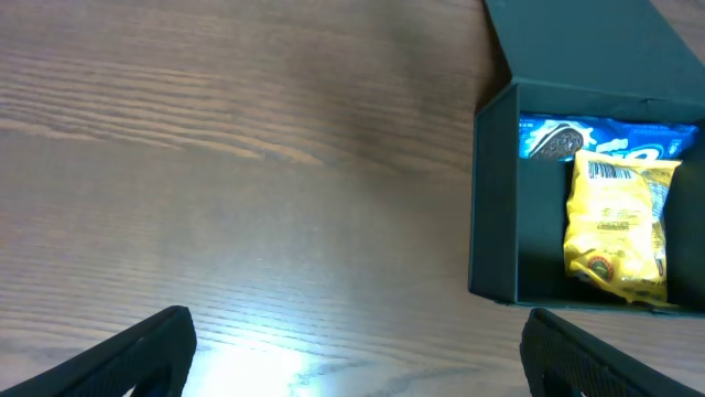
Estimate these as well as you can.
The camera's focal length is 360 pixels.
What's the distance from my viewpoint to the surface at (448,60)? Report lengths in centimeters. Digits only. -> 37.7
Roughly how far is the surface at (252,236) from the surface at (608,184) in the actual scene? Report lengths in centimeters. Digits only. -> 33.8
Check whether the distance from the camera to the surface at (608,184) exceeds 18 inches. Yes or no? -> no
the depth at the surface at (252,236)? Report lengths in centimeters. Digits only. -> 33.9
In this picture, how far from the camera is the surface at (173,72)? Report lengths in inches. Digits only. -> 13.9
